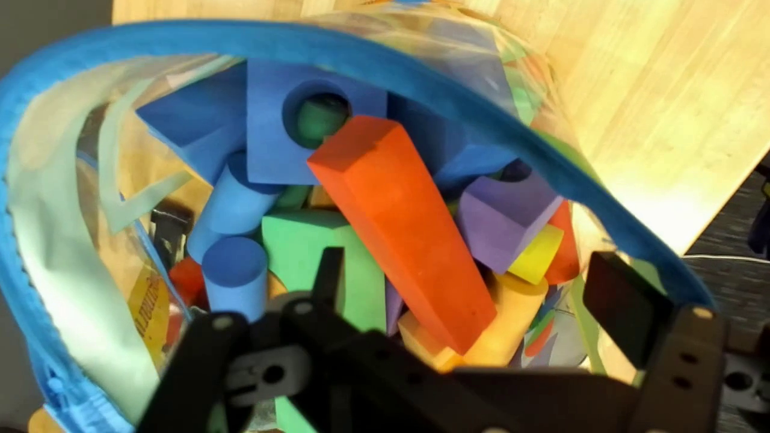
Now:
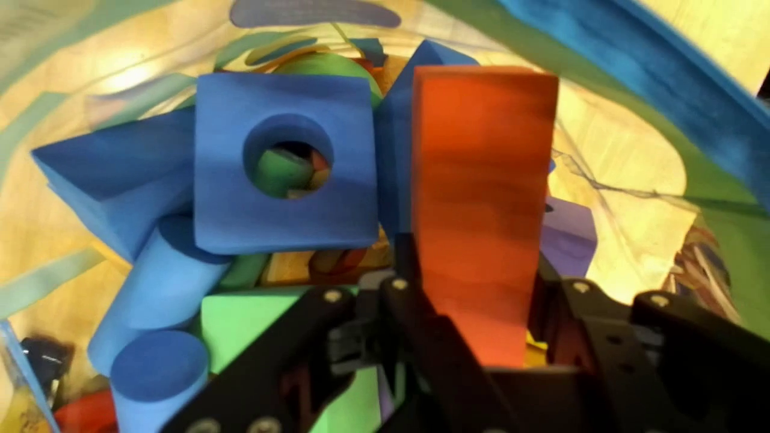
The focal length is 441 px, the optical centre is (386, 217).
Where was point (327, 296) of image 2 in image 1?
on the gripper
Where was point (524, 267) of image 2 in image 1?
moved
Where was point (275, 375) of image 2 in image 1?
on the gripper
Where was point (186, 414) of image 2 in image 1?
on the gripper
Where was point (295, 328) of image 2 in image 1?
on the gripper
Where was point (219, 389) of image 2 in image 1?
on the gripper
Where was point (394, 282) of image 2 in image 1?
on the gripper
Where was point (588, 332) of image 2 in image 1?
on the gripper
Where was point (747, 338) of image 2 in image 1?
on the gripper
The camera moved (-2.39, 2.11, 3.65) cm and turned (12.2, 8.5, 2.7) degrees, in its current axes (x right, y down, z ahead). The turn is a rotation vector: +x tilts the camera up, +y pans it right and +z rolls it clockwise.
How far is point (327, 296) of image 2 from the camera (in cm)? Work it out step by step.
Match in image 1: it moves with the camera, so can't triangulate
Estimated depth ≈ 11.6 cm
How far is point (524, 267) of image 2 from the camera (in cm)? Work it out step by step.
Match in image 1: it moved, so can't triangulate
Estimated depth ≈ 13.9 cm
